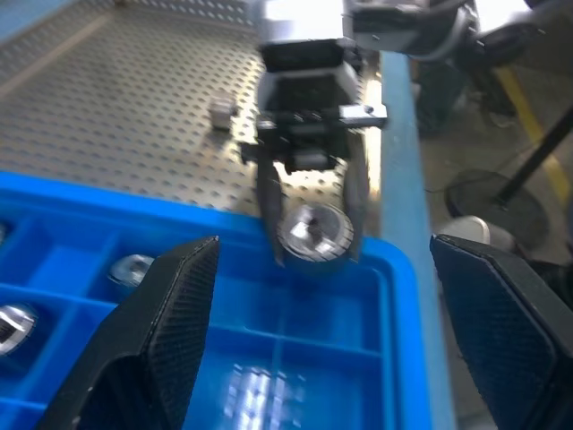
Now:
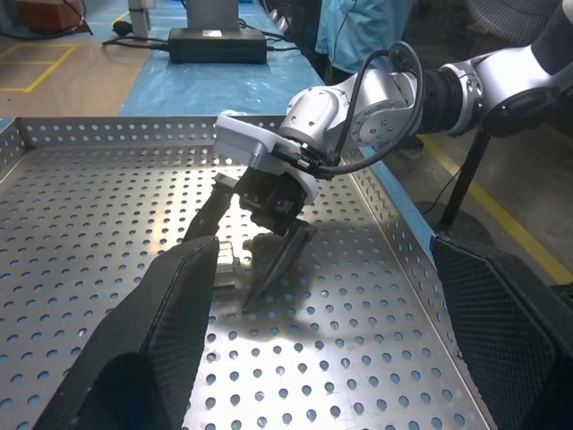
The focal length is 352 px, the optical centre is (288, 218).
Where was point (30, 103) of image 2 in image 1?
out of view
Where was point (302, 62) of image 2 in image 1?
out of view
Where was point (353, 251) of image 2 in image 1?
hidden
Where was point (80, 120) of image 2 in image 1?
out of view
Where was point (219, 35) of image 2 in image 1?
out of view
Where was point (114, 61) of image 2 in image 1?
out of view
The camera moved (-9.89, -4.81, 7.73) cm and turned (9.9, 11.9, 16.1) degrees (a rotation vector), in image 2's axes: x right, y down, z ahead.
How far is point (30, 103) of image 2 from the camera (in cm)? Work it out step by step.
Same point in image 1: out of view, so can't triangulate
Estimated depth ≈ 52.7 cm
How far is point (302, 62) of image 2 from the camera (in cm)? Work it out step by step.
Same point in image 1: out of view, so can't triangulate
Estimated depth ≈ 77.0 cm
